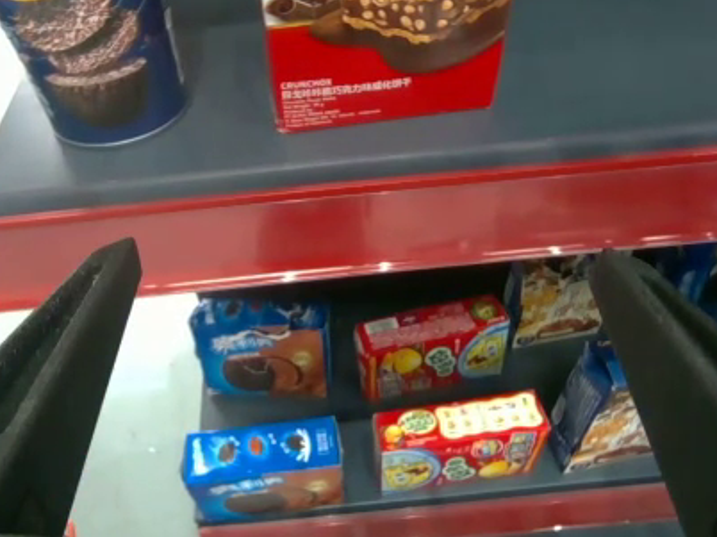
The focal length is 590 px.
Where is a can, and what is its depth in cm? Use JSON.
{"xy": [82, 16], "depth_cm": 22.4}
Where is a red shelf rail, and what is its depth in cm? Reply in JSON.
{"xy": [345, 229], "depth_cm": 24.9}
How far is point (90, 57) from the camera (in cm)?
23.5
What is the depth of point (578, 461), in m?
0.55
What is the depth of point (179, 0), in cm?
33.8
